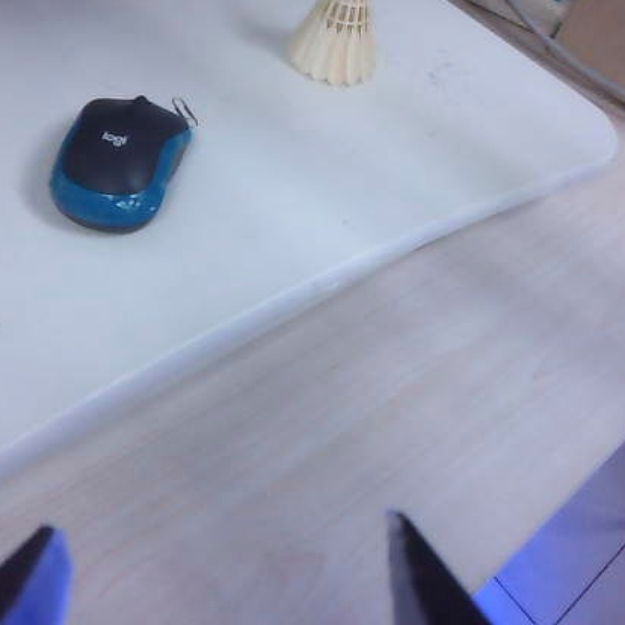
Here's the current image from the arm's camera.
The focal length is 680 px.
<question>Would someone who claims the mouse lies right of the image centre be mistaken?</question>
<answer>yes</answer>
<question>Would pushing the mouse to the left, as seen from the camera, move it toward the badminton ball?</question>
<answer>no</answer>
<question>If a loop walks image rows from top to bottom, which of the badminton ball or the mouse does it hit last?</question>
<answer>the mouse</answer>
